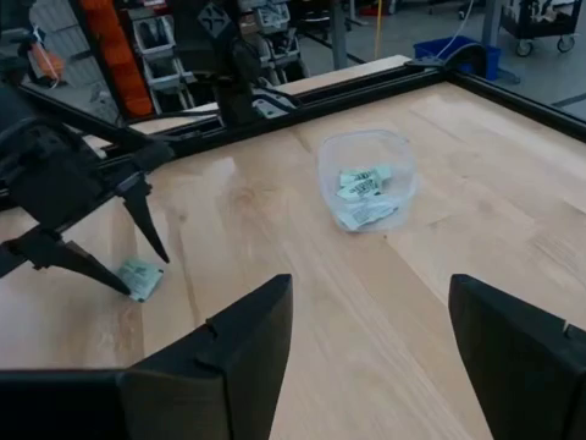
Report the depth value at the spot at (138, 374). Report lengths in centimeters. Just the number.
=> 4.0
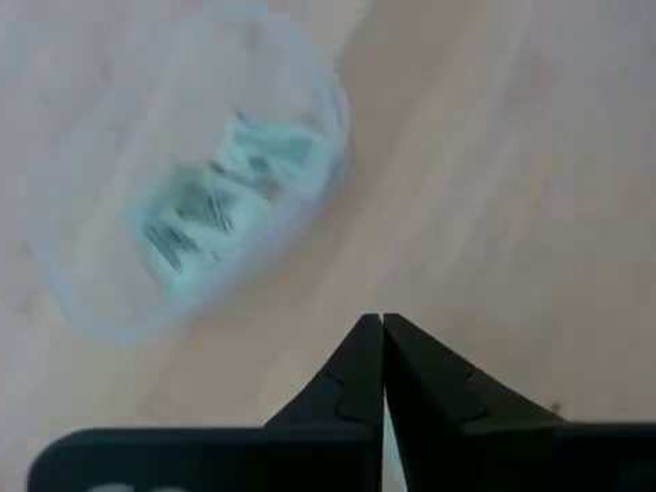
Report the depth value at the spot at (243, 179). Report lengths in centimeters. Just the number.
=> 21.3
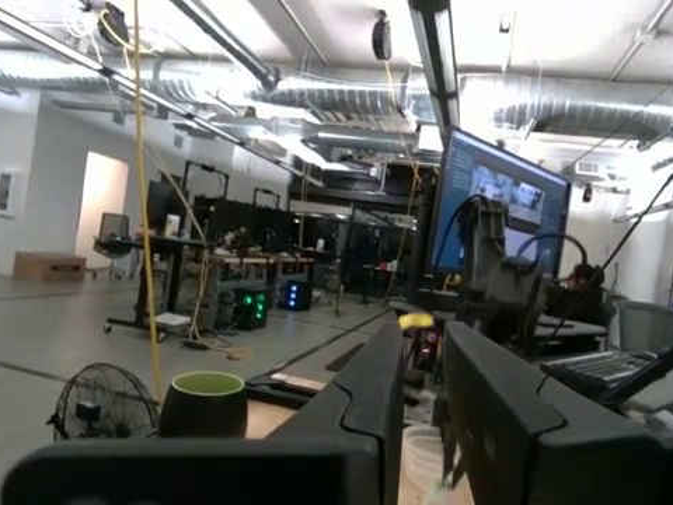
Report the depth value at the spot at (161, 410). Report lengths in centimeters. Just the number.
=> 55.8
